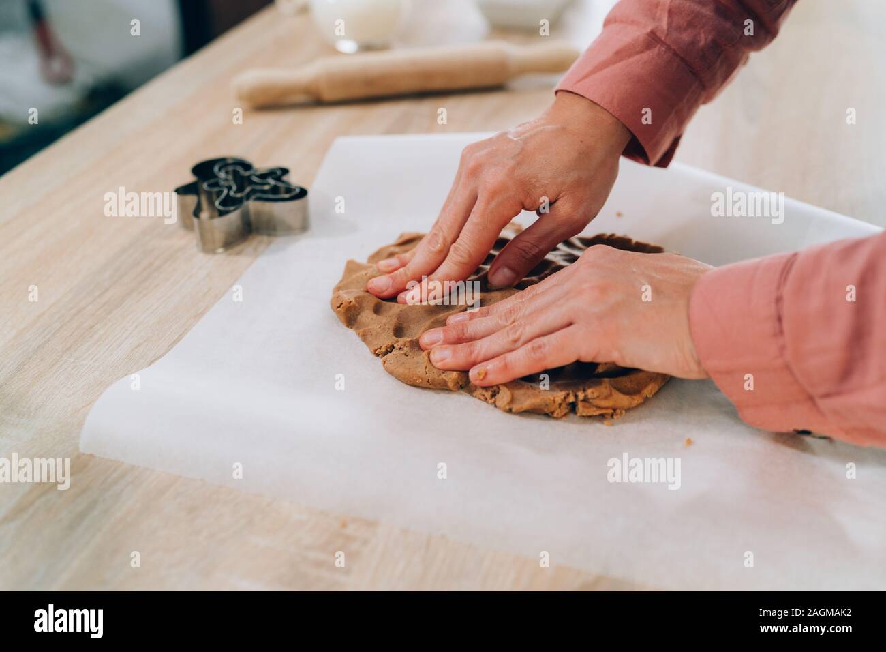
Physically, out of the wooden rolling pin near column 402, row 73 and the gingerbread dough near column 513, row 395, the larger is the wooden rolling pin.
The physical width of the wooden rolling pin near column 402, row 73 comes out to 0.044m.
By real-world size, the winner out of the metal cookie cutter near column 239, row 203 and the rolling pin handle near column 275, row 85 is the metal cookie cutter.
